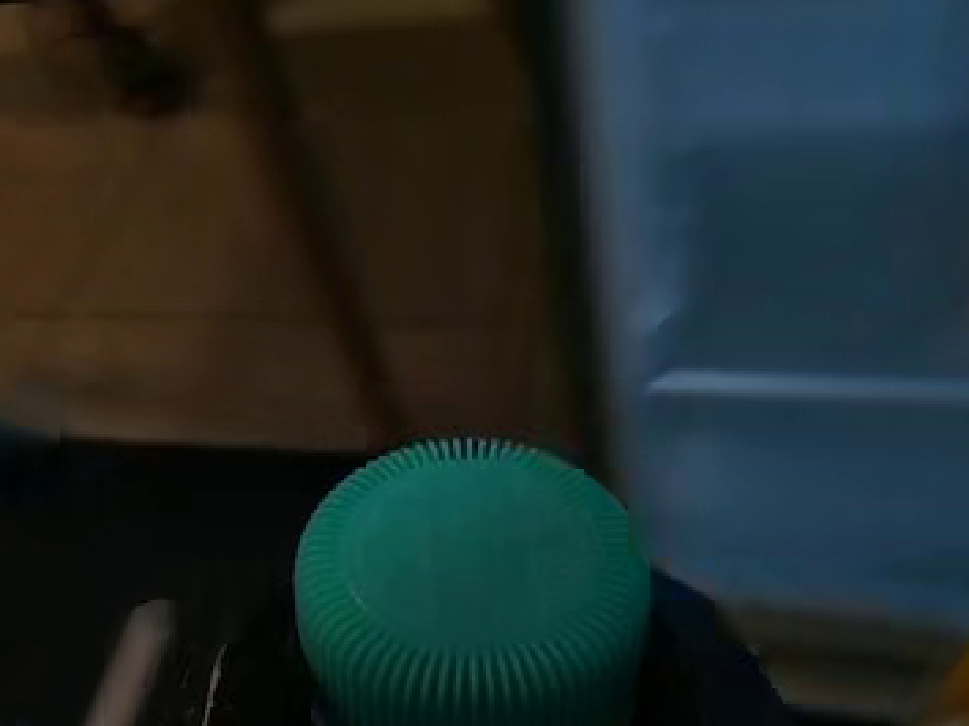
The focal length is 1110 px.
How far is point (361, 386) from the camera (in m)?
0.842
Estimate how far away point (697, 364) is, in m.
0.523
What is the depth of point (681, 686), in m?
0.082
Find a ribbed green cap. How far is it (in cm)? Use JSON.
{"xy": [470, 577], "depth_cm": 8.1}
